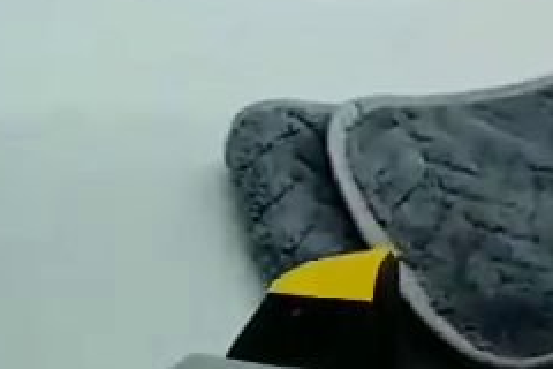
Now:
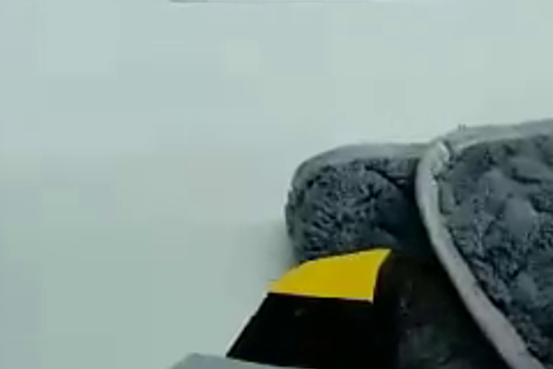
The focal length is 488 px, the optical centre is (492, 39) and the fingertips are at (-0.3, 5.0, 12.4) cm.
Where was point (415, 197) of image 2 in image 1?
[326, 142]
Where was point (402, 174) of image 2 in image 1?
[316, 121]
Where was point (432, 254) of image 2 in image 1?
[335, 186]
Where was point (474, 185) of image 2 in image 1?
[377, 139]
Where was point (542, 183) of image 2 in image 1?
[434, 141]
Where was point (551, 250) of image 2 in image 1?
[433, 189]
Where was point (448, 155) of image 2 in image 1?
[357, 114]
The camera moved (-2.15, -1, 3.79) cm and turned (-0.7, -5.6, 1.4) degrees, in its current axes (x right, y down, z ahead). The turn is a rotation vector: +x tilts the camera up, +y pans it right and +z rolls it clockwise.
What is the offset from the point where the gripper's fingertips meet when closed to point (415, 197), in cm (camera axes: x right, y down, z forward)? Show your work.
Match in image 1: (326, 142)
Lens distortion: noticeable, but triangulation still works here
With the camera's turn undone = (326, 142) rotated by (0.7, 5.6, -1.4) degrees = (380, 136)
Disparity in y = 136 - 197 = -61 px
Pixels from centre = 136 - 39 = 97 px
Depth = (focal length * move down - pixels from centre * move ahead) / disparity = (488 * (-1) - 97 * 3.79) / (-61) = (-488 - 367.63) / (-61) = -855.63 / (-61) = 14.0 cm
Right of the camera ~ -2.3 cm
Down from the camera ~ 4.7 cm
Offset = (right, down, depth) - fingertips = (-2.3, 4.7, 14.0) - (-0.3, 5.0, 12.4) = (-2.0, -0.3, 1.6) cm
If I closed now, would that point be between the fingertips? no
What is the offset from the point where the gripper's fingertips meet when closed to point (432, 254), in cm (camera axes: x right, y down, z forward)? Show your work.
Match in image 1: (335, 186)
Lens distortion: noticeable, but triangulation still works here
With the camera's turn undone = (335, 186) rotated by (0.7, 5.6, -1.4) degrees = (390, 179)
Disparity in y = 179 - 254 = -75 px
Pixels from centre = 179 - 39 = 140 px
Depth = (focal length * move down - pixels from centre * move ahead) / disparity = (488 * (-1) - 140 * 3.79) / (-75) = (-488 - 530.6) / (-75) = -1018.6 / (-75) = 13.6 cm
Right of the camera ~ -1.8 cm
Down from the camera ~ 6.5 cm
Offset = (right, down, depth) - fingertips = (-1.8, 6.5, 13.6) - (-0.3, 5.0, 12.4) = (-1.5, 1.5, 1.2) cm
If I closed now, would that point be between the fingertips? maybe
